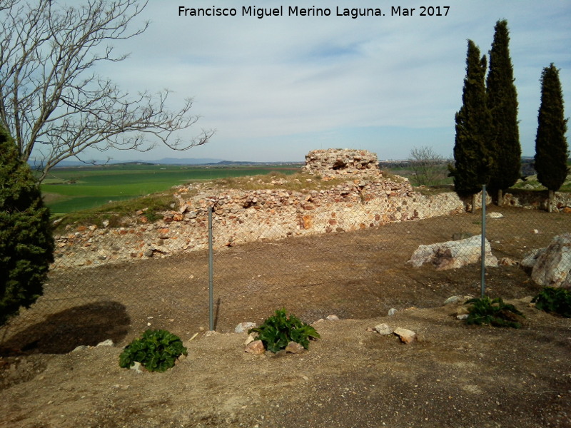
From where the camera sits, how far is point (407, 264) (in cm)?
955

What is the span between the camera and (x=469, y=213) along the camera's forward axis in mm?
18969

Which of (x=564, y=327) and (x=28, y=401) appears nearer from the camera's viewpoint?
(x=28, y=401)

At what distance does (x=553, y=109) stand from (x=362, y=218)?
10.8 meters

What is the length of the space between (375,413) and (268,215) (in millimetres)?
10172

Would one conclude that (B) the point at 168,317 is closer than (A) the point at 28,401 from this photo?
No

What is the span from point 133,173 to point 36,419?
64.6 meters

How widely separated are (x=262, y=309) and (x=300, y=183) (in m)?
8.56

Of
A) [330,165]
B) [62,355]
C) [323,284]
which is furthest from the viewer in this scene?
[330,165]

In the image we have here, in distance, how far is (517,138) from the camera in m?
19.4

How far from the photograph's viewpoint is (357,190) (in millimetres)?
15570

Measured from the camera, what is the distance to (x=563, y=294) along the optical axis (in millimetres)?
5816

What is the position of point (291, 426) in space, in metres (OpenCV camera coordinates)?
(0.05, 1.67, 3.15)

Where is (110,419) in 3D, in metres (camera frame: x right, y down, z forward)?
(-1.44, 1.69, 3.29)

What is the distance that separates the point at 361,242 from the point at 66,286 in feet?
26.3

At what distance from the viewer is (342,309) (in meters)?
6.85

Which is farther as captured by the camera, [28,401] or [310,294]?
[310,294]

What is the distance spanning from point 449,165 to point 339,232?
25.8 ft

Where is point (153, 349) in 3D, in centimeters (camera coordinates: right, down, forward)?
(-141, 145, 429)

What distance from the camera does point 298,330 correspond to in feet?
15.5

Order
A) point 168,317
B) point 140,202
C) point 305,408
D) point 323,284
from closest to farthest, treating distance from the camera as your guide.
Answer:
point 305,408
point 168,317
point 323,284
point 140,202

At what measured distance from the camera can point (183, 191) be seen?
513 inches

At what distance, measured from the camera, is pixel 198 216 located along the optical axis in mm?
11906
